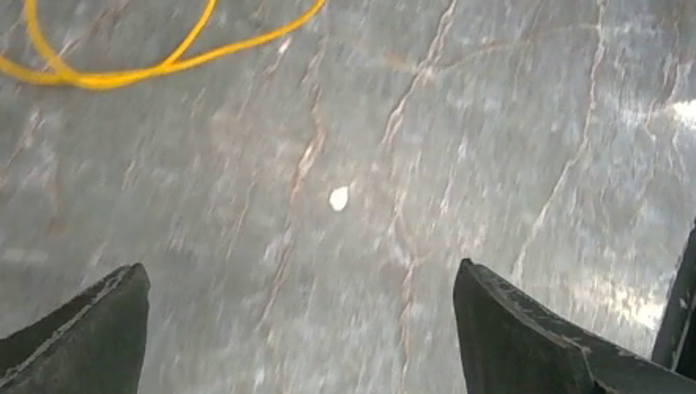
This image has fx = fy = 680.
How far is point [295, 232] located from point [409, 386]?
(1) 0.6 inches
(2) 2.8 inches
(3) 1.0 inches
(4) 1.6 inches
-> 2
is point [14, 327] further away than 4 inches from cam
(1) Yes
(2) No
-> 1
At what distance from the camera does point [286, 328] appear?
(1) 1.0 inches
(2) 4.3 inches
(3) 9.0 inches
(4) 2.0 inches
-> 3
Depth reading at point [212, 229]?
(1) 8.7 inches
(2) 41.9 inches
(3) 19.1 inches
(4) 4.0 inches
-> 1
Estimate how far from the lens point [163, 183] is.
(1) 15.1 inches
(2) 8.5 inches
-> 2
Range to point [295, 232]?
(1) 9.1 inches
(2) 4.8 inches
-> 1
